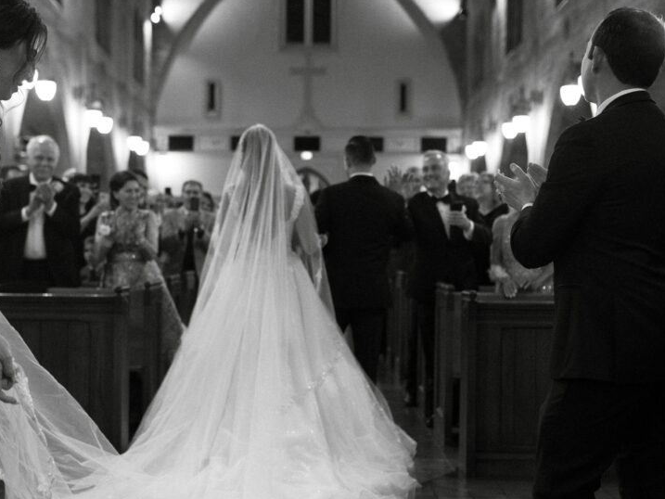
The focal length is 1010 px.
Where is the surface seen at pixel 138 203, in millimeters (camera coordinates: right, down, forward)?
(-1245, -295, 6453)

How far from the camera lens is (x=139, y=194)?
6419 millimetres

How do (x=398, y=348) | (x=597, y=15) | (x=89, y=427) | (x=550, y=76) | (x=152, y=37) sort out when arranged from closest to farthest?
(x=89, y=427)
(x=398, y=348)
(x=597, y=15)
(x=550, y=76)
(x=152, y=37)

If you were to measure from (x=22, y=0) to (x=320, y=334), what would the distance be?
9.69ft

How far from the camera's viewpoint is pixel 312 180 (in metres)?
27.5

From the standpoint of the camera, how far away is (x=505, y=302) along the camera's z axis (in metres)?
5.52

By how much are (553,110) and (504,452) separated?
38.7 ft

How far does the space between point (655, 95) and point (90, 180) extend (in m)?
7.65

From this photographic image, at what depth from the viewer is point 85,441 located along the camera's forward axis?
3037 mm

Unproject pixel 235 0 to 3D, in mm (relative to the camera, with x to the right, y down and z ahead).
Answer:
(-2583, -6596, 26790)

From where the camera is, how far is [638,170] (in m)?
2.61

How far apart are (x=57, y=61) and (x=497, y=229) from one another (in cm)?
1176

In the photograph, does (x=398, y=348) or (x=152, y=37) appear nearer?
(x=398, y=348)

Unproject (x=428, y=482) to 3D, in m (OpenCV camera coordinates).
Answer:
(0.51, 1.23, 5.32)

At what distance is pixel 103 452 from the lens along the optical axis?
3.17 m

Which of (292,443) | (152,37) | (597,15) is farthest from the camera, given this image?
(152,37)

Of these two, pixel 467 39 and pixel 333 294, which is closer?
pixel 333 294

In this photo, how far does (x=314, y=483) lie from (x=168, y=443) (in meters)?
0.70

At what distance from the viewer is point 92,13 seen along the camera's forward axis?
19.2 meters

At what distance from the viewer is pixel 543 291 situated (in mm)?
6055

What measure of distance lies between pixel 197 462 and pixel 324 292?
54.5 inches

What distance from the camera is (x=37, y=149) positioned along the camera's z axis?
20.1 ft

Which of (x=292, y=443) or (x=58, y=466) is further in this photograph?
(x=292, y=443)
